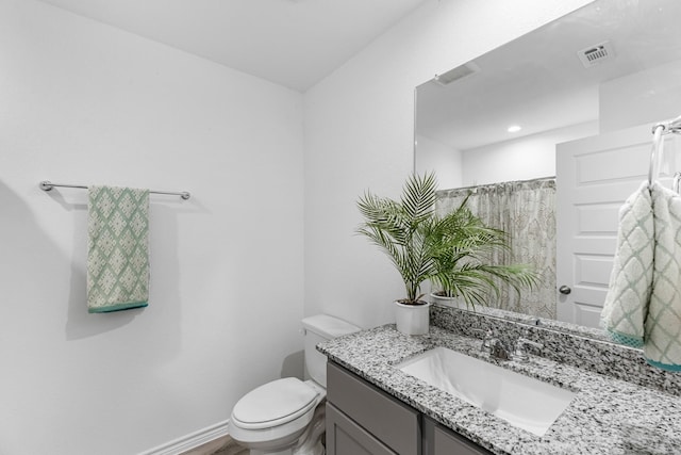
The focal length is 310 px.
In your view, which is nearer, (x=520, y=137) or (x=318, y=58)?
(x=520, y=137)

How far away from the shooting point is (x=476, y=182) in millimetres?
1335

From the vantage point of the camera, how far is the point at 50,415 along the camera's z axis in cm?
150

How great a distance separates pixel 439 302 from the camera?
4.70ft

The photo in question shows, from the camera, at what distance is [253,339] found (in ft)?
7.05

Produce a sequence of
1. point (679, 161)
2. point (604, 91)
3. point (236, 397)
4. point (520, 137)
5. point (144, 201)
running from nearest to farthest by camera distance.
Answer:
1. point (679, 161)
2. point (604, 91)
3. point (520, 137)
4. point (144, 201)
5. point (236, 397)

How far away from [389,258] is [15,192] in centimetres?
183

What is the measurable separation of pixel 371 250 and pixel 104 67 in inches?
68.9

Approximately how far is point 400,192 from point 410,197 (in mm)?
223

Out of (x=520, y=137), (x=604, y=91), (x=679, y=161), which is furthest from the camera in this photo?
(x=520, y=137)

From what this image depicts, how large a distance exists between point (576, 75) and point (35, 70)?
7.60ft

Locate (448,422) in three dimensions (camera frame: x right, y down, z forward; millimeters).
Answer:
(261, 471, 750)

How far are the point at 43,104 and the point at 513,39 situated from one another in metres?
2.13

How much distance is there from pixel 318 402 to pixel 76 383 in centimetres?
123

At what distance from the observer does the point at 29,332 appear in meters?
1.46

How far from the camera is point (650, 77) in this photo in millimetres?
927

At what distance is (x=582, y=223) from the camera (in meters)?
1.02

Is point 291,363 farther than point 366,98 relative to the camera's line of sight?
Yes

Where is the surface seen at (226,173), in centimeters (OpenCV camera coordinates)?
(-76, -36, 205)

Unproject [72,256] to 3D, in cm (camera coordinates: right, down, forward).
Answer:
(-136, 15, 157)

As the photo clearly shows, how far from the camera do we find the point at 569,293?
1.06 meters

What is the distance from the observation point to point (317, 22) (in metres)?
1.65

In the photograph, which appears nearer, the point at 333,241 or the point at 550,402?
the point at 550,402
